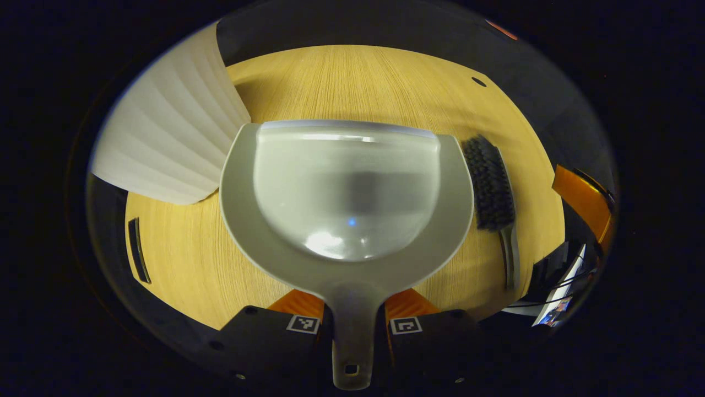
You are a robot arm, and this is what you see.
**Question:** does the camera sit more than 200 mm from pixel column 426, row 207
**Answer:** No

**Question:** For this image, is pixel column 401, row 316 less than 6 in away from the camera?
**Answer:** Yes

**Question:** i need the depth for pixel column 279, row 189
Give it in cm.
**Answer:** 15.2 cm

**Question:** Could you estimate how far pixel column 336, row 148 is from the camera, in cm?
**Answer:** 15.9 cm

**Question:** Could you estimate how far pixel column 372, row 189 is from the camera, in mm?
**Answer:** 159 mm

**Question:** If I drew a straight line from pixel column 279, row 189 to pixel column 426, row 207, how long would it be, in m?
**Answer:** 0.140 m

